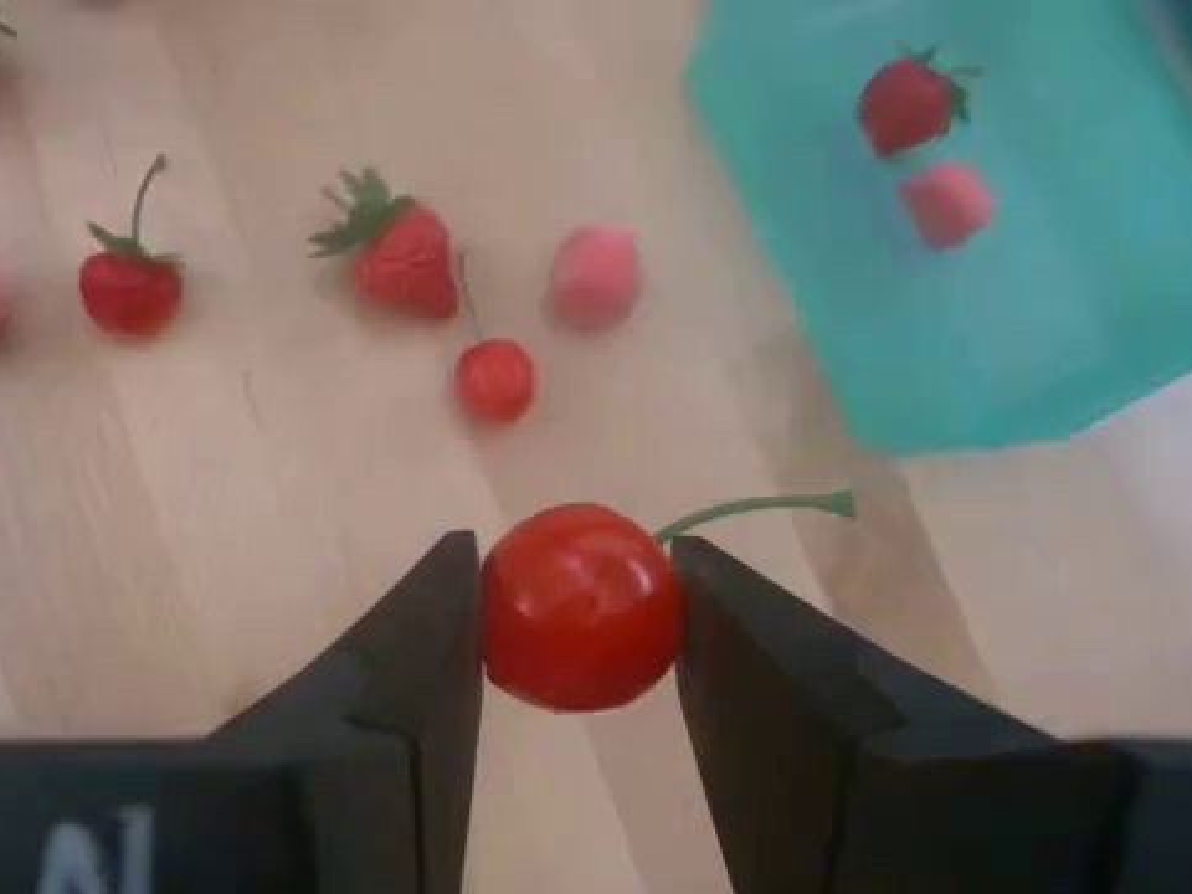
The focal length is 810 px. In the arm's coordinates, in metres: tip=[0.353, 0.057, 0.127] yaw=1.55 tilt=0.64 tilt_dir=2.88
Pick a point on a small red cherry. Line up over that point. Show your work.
Small red cherry: pixel (579, 604)
Spot straight below the gripper: (590, 582)
Offset right in the picture ≈ -0.006 m
Offset up in the picture ≈ -0.004 m
Picture right, in the arm's axes = (cos(yaw), sin(yaw)) = (cos(1.55), sin(1.55)) = (0.021, 1.000)
Picture up, in the arm's axes = (-sin(yaw), cos(yaw)) = (-1.000, 0.021)
Move = offset right × picture right + offset up × picture up = -0.006 × (0.021, 1.000) + (-0.004) × (-1.000, 0.021) = (0.004, -0.006) m
New position = tip + move = (0.353, 0.057) + (0.004, -0.006) = (0.357, 0.051) m
Length of the move = √(0.004² + (-0.006)²) = 0.007 m
Lined up to begin with (within 0.02 m)? 0.007 < 0.02, so yes
